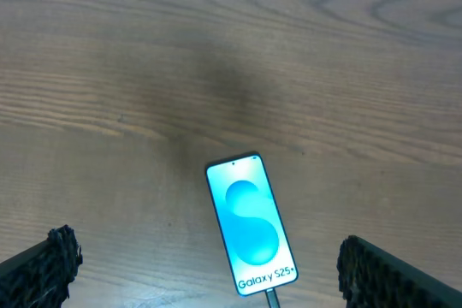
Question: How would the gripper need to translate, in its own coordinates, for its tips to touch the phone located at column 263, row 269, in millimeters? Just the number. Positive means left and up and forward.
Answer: [-65, -189, 160]

